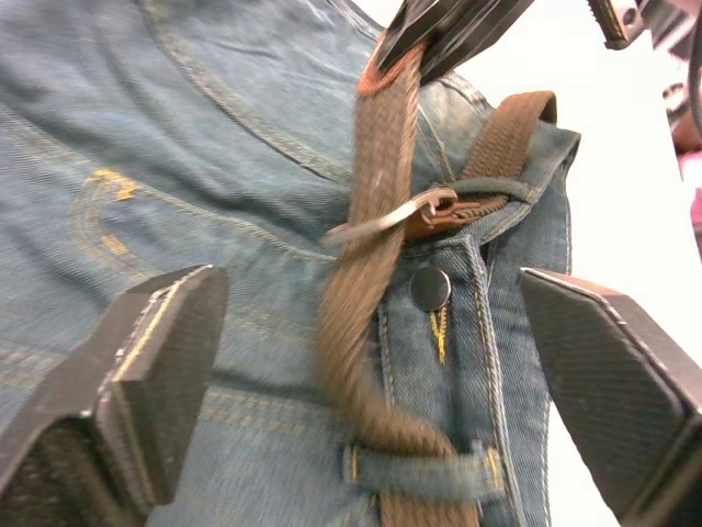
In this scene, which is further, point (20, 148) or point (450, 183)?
point (450, 183)

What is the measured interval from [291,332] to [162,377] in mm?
92

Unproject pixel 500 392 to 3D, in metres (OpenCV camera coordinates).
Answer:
(0.053, 0.045, 0.148)

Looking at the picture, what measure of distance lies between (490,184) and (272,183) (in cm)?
10.5

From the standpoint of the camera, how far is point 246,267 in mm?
162

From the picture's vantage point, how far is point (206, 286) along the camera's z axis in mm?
82

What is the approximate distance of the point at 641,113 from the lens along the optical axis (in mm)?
380

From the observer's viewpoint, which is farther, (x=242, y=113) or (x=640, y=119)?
(x=640, y=119)

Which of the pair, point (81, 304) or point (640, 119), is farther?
point (640, 119)

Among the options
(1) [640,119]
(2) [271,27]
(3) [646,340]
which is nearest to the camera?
(3) [646,340]

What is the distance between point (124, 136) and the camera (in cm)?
18.2

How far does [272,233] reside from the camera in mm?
176

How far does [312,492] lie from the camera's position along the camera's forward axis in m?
0.129

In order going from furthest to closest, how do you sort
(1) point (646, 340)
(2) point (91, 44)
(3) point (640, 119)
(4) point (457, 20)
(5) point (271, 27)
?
(3) point (640, 119) → (5) point (271, 27) → (2) point (91, 44) → (4) point (457, 20) → (1) point (646, 340)

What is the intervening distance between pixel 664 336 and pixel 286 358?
11.0 cm

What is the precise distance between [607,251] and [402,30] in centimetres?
19.0

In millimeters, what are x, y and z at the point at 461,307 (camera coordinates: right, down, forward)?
(42, 17, 159)

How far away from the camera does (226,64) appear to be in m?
0.226

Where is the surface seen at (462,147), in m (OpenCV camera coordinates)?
(0.068, -0.067, 0.257)

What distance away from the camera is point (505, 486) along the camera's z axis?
0.138m

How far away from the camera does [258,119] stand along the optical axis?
0.216m

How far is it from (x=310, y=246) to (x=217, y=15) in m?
0.151

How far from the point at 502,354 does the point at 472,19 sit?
0.117 m
